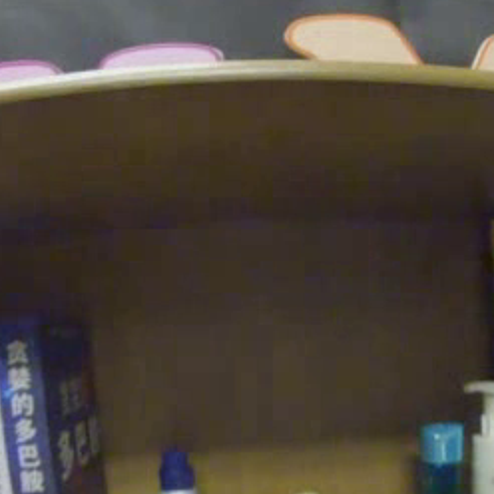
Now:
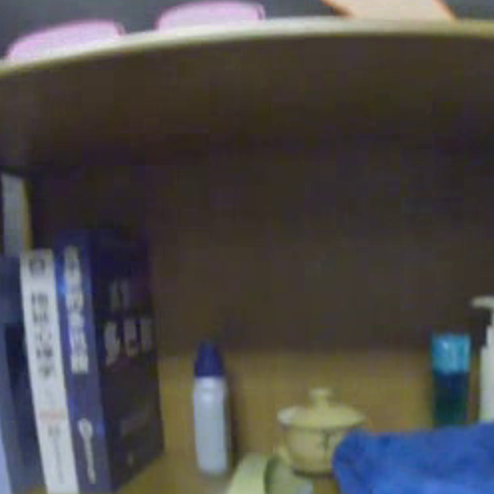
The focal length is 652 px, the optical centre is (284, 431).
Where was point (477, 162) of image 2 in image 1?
[453, 232]
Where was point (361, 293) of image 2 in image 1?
[332, 378]
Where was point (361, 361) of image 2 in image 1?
[333, 457]
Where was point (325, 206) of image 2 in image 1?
[289, 280]
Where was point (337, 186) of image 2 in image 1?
[302, 257]
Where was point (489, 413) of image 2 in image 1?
out of view
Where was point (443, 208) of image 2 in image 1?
[416, 280]
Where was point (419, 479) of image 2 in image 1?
out of view
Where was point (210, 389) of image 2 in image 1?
out of view
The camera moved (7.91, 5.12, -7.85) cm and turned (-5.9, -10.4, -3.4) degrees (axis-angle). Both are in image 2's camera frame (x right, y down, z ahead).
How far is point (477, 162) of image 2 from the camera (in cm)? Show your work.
Match in image 1: (453, 232)
Lens distortion: too large to triangulate
Depth ≈ 62.0 cm
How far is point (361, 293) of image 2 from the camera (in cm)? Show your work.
Match in image 1: (332, 378)
Lens distortion: too large to triangulate
Depth ≈ 66.8 cm
